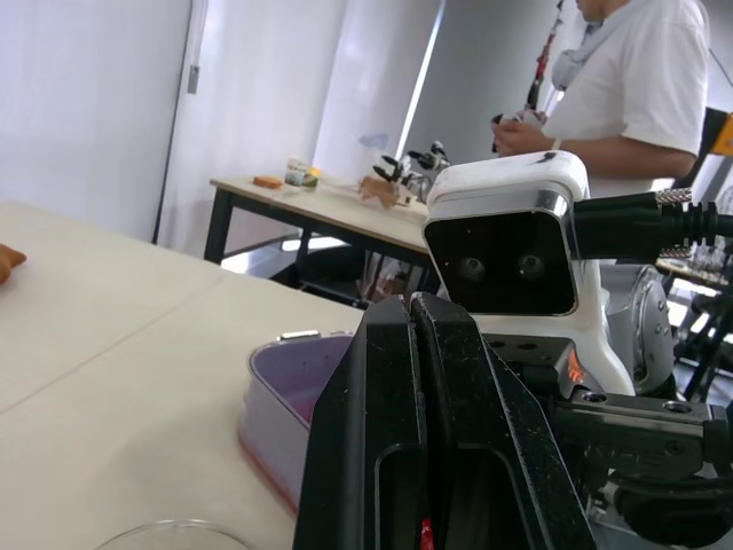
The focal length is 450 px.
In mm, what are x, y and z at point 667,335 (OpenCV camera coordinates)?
(160, 32, 239)

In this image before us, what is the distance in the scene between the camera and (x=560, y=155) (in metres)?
0.13

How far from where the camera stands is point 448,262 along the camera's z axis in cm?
14.0

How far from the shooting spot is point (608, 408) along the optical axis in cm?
12.1

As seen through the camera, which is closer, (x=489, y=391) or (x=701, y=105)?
(x=489, y=391)

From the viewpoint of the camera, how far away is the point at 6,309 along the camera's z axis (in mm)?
433

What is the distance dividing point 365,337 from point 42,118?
1020 mm

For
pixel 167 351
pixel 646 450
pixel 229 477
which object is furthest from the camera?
pixel 167 351

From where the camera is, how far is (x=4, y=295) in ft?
1.50

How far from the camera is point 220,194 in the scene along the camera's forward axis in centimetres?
125.8

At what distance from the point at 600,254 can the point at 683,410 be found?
1.84 inches

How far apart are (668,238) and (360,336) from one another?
92mm

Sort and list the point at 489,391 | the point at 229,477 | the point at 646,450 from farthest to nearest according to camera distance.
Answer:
1. the point at 229,477
2. the point at 646,450
3. the point at 489,391

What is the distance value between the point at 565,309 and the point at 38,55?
101.4cm

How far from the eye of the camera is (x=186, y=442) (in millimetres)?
337

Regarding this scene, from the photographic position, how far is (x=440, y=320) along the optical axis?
77 millimetres

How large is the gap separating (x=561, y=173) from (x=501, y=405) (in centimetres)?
8.5

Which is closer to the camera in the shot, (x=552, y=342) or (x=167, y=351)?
(x=552, y=342)

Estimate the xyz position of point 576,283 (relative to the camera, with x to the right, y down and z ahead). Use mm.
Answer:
(60, 3, 128)

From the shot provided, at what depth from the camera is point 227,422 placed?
0.37 m

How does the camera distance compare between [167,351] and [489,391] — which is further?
[167,351]

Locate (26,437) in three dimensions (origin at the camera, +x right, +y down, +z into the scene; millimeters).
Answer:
(-232, 111, 302)

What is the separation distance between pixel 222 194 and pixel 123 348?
2.942 ft
